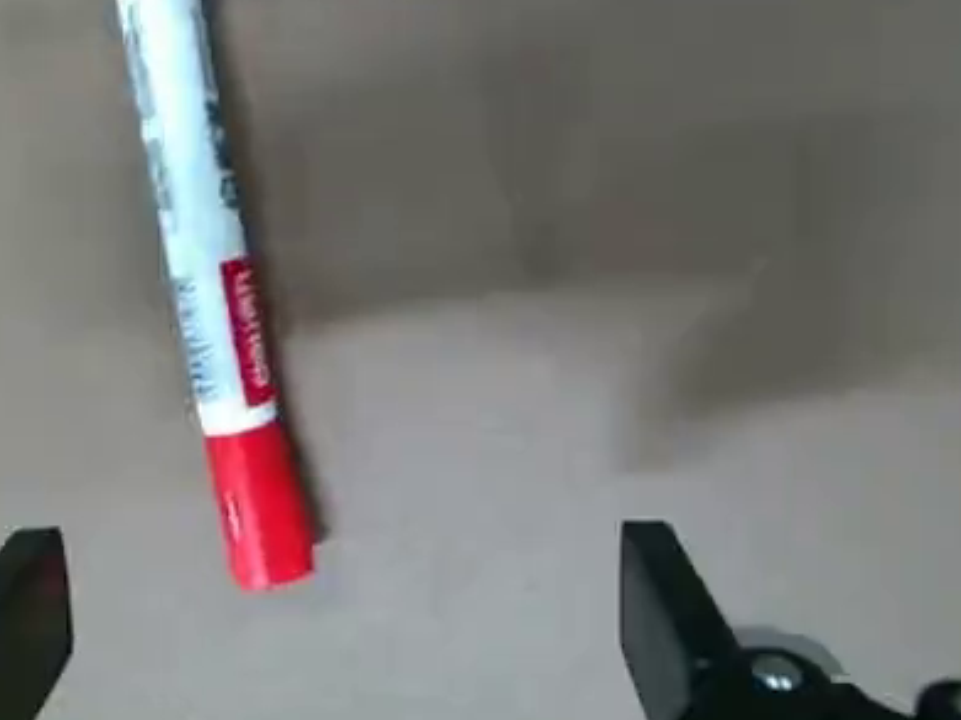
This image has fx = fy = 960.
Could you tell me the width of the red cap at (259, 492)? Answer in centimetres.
Measured across, the red cap at (259, 492) comes to 1.6 cm.
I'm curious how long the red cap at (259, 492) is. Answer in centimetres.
At full length, the red cap at (259, 492) measures close to 2.9 cm.
